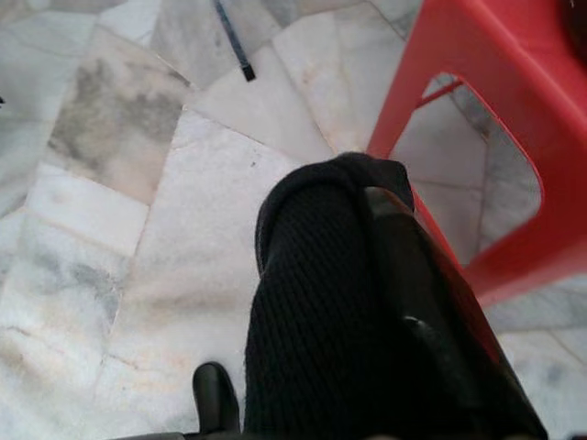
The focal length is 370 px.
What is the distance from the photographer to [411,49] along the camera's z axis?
0.380 m

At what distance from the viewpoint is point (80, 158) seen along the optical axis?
0.852 meters

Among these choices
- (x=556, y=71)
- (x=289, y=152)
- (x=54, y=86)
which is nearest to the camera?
(x=556, y=71)

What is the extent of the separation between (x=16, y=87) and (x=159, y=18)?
16.16 inches

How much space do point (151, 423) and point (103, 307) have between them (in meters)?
0.242

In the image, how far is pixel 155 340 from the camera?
2.315 ft

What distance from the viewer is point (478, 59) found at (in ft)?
0.993

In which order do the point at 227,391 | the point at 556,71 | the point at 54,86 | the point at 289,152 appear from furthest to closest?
the point at 54,86 > the point at 289,152 > the point at 227,391 > the point at 556,71

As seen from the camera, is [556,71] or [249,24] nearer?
[556,71]

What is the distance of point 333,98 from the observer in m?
0.776

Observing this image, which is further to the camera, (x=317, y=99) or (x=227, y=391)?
(x=317, y=99)

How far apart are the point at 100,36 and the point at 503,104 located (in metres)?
0.990

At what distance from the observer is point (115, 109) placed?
870 millimetres

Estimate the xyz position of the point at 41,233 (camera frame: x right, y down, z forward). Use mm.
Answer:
(-553, 43, 817)

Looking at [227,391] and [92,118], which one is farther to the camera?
[92,118]

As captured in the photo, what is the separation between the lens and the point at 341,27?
2.689 ft

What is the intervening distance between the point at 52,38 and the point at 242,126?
0.613 metres

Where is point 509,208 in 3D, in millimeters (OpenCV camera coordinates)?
(390, -10, 660)

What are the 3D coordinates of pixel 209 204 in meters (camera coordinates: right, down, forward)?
(-0.169, -0.019, 0.760)

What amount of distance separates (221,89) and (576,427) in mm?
893

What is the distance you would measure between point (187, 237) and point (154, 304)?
0.144 meters

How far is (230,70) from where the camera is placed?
0.839 meters

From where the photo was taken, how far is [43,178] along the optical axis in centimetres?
85.7
